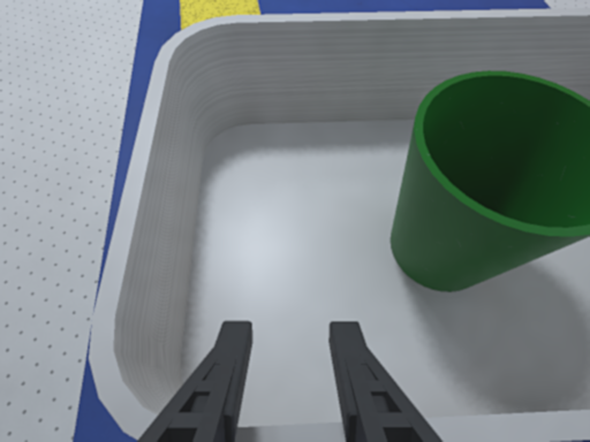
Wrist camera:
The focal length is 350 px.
What is the depth value of the spot at pixel column 281, row 322?
approximately 17.4 centimeters
From the camera's viewpoint, is the cup at column 499, row 166 closer in than the bin at column 309, row 223?
yep
Which is the far one, the spot at pixel column 153, row 335 or the spot at pixel column 123, row 20?
the spot at pixel column 123, row 20
Please give distance of the bin at column 309, row 223 from the cup at column 499, row 166.
approximately 10.0 centimeters
Give me the range from the camera to the spot at pixel column 23, row 106.
approximately 25.4 centimeters
I'd like the distance from the camera to the spot at pixel column 227, row 231.
approximately 19.9 centimeters
depth of the spot at pixel column 530, row 362
approximately 16.5 centimeters
Estimate the real-world distance between the spot at pixel column 530, row 362 and the spot at pixel column 98, row 283.
approximately 21.8 centimeters
